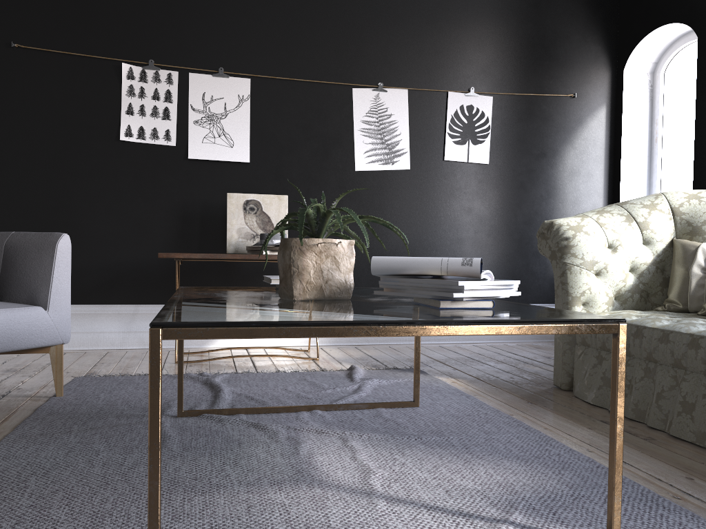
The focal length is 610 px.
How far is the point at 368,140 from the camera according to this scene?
4.93 metres

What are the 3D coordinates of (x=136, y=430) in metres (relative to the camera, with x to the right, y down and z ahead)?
(-0.85, 0.61, 2.40)

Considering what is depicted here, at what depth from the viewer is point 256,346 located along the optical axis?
4429 millimetres

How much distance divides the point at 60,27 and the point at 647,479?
4.57m

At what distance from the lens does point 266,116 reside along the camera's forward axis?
15.5ft

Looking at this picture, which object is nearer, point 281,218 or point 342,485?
point 342,485

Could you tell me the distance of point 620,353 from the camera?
57.6 inches

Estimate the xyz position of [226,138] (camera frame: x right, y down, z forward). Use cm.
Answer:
(-96, -105, 466)

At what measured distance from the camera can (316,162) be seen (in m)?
4.83

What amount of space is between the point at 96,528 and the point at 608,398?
232cm

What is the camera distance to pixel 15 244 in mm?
3025

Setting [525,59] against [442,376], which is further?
[525,59]

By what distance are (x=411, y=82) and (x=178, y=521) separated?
4177 mm

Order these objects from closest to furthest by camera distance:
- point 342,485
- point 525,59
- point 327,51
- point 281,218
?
point 342,485
point 281,218
point 327,51
point 525,59

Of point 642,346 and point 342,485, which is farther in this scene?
point 642,346

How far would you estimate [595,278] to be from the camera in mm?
3322

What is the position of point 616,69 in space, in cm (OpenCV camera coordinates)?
(234, -185, 544)

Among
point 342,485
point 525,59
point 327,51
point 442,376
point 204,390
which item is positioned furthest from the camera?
point 525,59

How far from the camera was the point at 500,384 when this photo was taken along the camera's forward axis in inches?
136

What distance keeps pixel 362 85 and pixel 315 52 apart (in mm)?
445

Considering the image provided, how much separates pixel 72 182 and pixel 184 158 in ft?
2.65

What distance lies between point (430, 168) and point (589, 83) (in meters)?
1.69

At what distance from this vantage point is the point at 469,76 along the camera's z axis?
5.12 metres
